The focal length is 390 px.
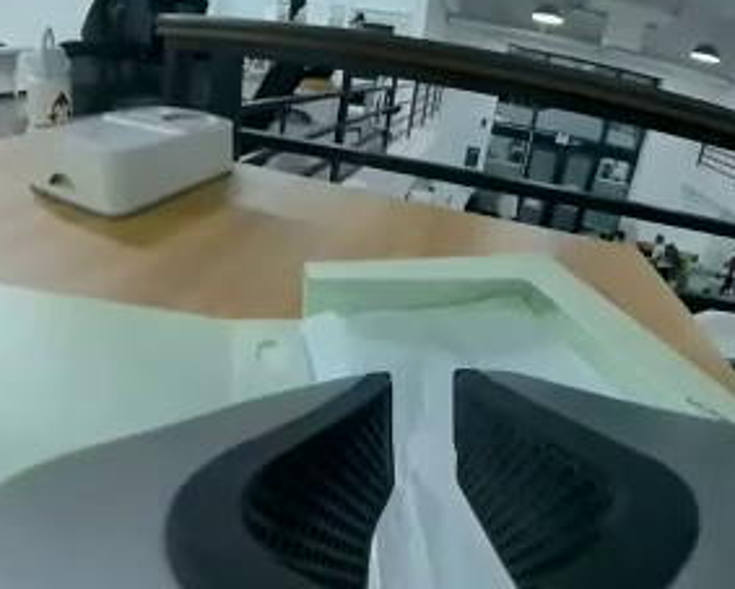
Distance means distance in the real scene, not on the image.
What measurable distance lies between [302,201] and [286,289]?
0.238 meters

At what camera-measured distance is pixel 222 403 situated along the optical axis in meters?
0.260

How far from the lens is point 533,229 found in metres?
0.608

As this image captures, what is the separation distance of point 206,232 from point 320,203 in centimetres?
18.4

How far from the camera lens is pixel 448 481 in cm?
22.9

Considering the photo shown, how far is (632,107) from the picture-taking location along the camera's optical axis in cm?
54.5

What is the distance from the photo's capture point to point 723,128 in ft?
1.674

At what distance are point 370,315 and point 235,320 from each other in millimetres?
112

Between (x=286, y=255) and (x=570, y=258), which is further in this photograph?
(x=570, y=258)

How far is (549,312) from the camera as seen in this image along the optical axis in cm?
31.9

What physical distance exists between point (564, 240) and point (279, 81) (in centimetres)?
169.5

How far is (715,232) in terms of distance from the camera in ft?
2.062

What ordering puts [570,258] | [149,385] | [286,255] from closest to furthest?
[149,385]
[286,255]
[570,258]

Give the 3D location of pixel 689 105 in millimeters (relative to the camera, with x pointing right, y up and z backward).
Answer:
(583, 312, -514)

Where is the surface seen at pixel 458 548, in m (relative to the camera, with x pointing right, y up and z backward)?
(0.044, -0.137, -0.199)

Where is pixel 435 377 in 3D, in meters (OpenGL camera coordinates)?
(0.048, -0.062, -0.293)

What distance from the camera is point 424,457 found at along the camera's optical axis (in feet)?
0.789

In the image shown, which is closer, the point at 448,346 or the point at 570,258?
the point at 448,346

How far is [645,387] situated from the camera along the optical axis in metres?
0.242

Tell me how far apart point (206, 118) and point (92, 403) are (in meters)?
0.511

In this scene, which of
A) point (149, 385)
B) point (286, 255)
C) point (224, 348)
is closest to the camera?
point (149, 385)

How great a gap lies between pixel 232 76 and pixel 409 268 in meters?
0.713

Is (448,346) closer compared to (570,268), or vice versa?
(448,346)
